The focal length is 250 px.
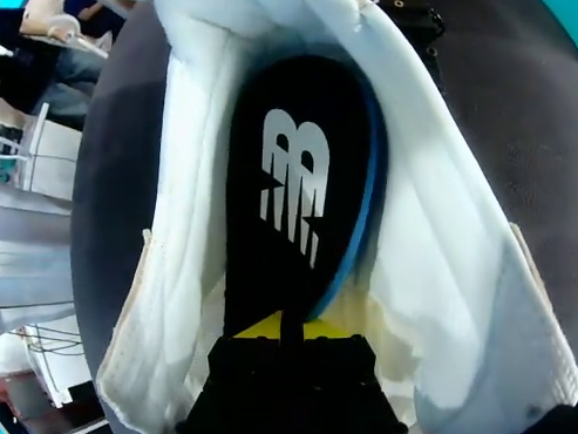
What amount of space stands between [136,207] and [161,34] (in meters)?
0.226

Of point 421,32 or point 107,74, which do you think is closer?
point 421,32

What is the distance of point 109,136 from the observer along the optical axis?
0.218 metres

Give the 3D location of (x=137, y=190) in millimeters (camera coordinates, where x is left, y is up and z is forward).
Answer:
(133, 24, 187)

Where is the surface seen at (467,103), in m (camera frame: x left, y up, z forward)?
(-0.109, 0.070, 0.111)

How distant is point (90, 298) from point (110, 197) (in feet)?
0.413

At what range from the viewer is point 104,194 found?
0.208 metres

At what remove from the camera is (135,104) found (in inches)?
8.15

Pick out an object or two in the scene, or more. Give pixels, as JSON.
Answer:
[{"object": "white collar", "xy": [440, 285]}, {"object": "black insole", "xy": [299, 180]}]

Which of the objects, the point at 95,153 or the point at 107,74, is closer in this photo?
the point at 95,153

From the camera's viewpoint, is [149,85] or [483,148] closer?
[483,148]

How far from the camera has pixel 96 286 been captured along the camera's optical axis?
20.4 cm

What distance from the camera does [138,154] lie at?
19.2 cm

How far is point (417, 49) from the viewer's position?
0.077 metres

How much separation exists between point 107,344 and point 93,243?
0.379ft

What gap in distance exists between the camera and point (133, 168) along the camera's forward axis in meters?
0.193

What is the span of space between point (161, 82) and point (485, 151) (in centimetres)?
27.5

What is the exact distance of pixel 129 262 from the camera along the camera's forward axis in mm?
183
